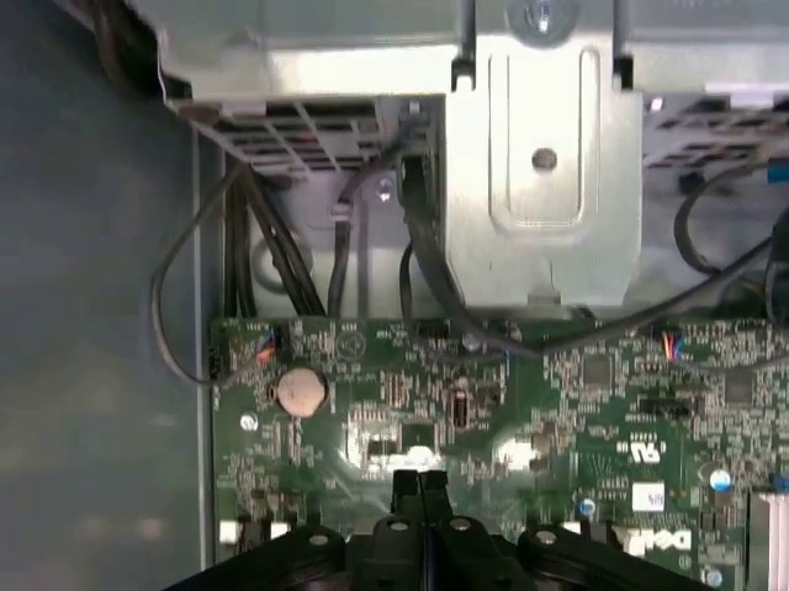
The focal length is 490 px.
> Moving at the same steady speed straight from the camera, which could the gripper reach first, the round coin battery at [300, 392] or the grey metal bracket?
The grey metal bracket
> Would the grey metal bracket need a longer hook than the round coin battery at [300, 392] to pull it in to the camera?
No
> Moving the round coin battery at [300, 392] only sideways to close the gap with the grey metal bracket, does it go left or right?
Right
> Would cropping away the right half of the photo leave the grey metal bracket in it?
No
